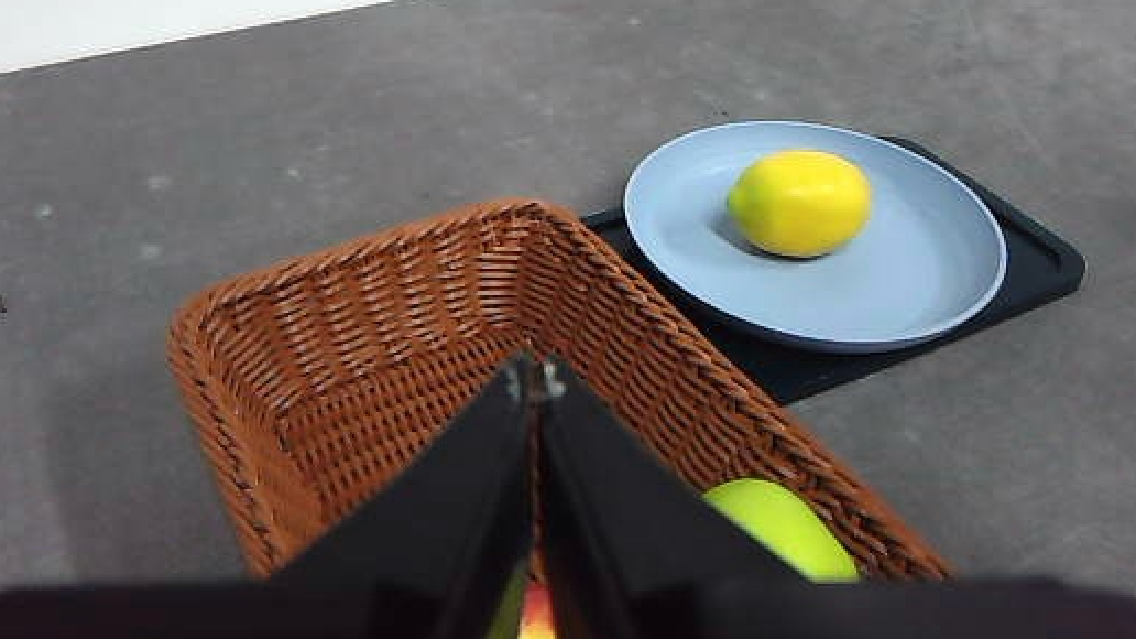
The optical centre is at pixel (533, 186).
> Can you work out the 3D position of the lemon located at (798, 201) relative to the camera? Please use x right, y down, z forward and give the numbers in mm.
[138, 8, 522]
